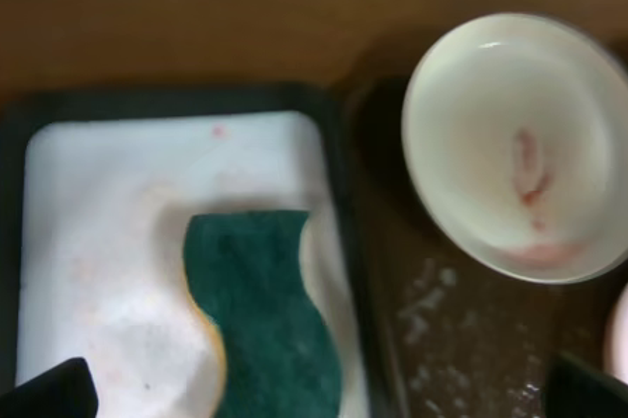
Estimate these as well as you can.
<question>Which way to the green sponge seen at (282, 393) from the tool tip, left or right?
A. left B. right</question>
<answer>A</answer>
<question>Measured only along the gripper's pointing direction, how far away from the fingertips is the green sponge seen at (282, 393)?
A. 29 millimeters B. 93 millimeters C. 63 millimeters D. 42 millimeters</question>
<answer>B</answer>
